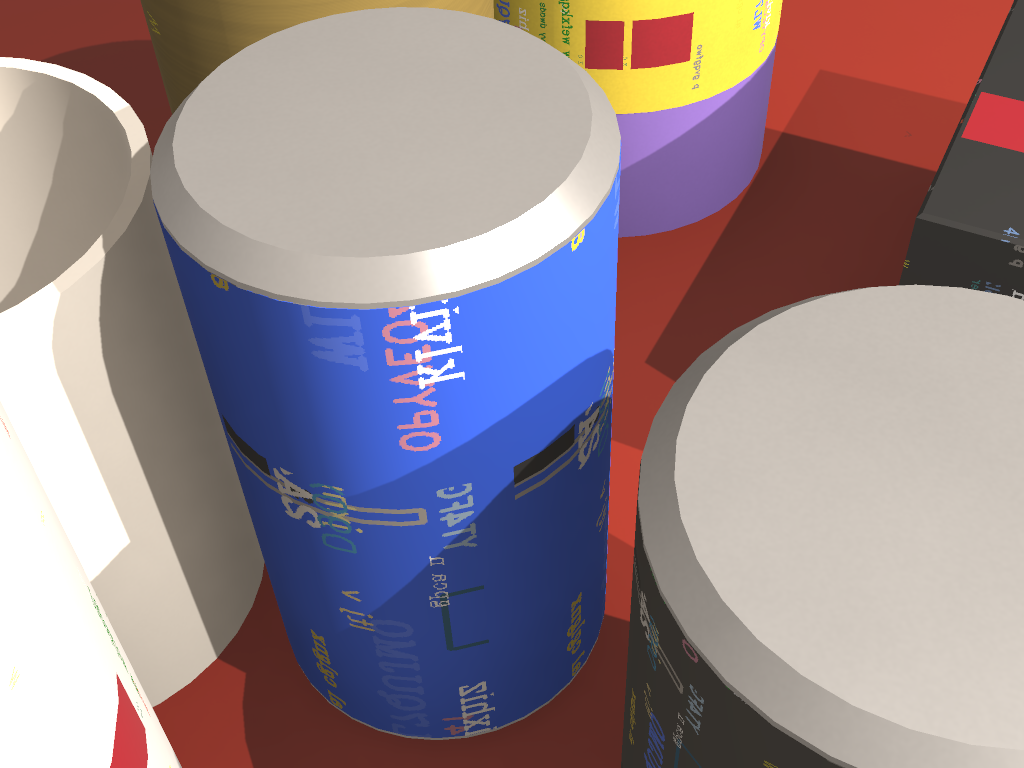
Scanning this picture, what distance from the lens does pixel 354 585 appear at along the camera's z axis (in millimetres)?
205

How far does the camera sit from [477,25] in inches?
7.53

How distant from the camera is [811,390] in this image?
15.5 centimetres

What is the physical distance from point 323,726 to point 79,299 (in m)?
0.104

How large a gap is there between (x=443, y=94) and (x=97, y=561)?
101 millimetres

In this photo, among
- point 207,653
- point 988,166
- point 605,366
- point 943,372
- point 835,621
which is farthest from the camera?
point 207,653

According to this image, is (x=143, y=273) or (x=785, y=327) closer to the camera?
(x=785, y=327)

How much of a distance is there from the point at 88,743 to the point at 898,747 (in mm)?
86

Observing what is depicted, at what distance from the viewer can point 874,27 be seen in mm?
408

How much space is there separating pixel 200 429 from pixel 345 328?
0.258 feet

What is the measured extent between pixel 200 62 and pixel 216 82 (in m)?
0.072

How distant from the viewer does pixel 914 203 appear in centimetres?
34.8

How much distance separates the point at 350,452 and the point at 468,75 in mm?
57

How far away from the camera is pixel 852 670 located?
0.129 m

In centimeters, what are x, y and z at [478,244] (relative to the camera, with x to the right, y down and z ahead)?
(-0.4, -1.7, 15.8)

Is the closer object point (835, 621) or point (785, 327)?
point (835, 621)

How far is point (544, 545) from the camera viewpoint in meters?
0.206

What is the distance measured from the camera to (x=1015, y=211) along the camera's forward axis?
22.4cm

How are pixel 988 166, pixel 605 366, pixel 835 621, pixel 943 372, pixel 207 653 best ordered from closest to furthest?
pixel 835 621 < pixel 943 372 < pixel 605 366 < pixel 988 166 < pixel 207 653

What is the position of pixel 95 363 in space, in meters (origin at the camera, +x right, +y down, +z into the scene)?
(-0.064, -0.003, 0.194)

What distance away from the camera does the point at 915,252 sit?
0.230 meters

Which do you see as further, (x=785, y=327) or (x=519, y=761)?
(x=519, y=761)

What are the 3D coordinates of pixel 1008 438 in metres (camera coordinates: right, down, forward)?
(0.058, 0.006, 0.149)
